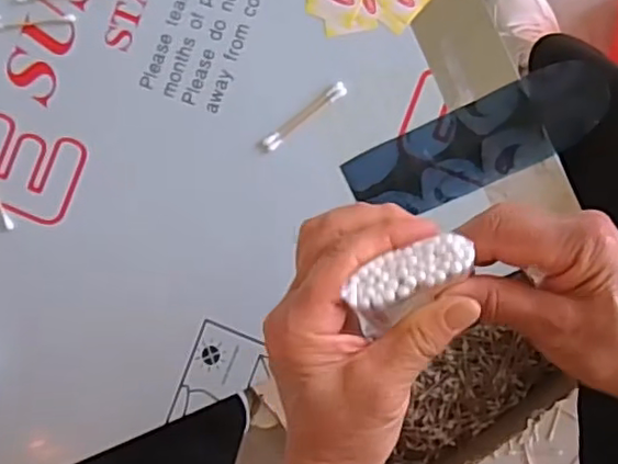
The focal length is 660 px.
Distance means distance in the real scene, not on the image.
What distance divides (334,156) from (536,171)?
0.149 meters

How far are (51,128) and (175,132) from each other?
0.102 metres

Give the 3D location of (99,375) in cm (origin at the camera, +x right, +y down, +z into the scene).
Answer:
(-15.5, 10.8, 53.3)

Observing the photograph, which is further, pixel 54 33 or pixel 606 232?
pixel 54 33

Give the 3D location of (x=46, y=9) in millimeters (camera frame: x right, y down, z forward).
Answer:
(-203, -177, 550)

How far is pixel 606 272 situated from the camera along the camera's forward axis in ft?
0.888

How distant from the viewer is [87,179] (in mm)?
541

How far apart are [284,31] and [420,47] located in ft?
0.344

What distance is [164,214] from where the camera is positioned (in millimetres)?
529

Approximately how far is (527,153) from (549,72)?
59 mm

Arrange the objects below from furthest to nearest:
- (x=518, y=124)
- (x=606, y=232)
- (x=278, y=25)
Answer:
(x=278, y=25), (x=518, y=124), (x=606, y=232)

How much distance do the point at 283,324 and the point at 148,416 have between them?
281 millimetres

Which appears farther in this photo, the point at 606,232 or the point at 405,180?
the point at 405,180

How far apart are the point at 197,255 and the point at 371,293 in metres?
0.272

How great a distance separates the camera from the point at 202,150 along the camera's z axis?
520 millimetres

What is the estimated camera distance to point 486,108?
1.521ft

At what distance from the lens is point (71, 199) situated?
0.544m

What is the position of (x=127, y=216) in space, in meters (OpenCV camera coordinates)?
(-0.136, -0.013, 0.534)

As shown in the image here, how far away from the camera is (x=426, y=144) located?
47.6 centimetres

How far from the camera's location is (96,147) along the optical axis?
0.537 metres

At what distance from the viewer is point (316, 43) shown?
1.630 feet

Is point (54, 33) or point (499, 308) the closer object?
point (499, 308)

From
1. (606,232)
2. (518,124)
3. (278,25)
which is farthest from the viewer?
(278,25)
